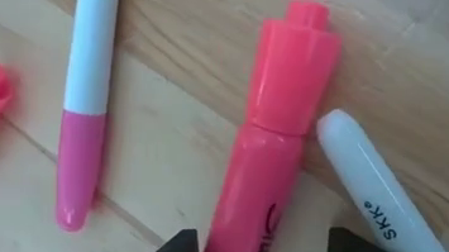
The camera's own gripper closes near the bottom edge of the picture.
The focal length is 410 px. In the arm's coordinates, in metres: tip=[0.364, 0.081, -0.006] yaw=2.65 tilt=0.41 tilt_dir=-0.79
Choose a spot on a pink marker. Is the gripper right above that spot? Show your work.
Pink marker: at (263, 182)
Going straight down, the gripper lands at: (263, 242)
Gap right in the picture ~ 0.002 m
Gap up in the picture ~ 0.019 m
Picture right, in the arm's axes = (cos(yaw), sin(yaw)) = (cos(2.65), sin(2.65)) = (-0.882, 0.472)
Picture up, in the arm's axes = (-sin(yaw), cos(yaw)) = (-0.472, -0.882)
Move = gap right * picture right + gap up * picture up = 0.002 * (-0.882, 0.472) + 0.019 * (-0.472, -0.882) = (-0.011, -0.016) m
Target = tip + move = (0.364, 0.081) + (-0.011, -0.016) = (0.353, 0.065) m
Length of the move = sqrt((-0.011)**2 + (-0.016)**2) = 0.019 m
Lined up (within 0.02 m)? 0.019 < 0.02, so yes
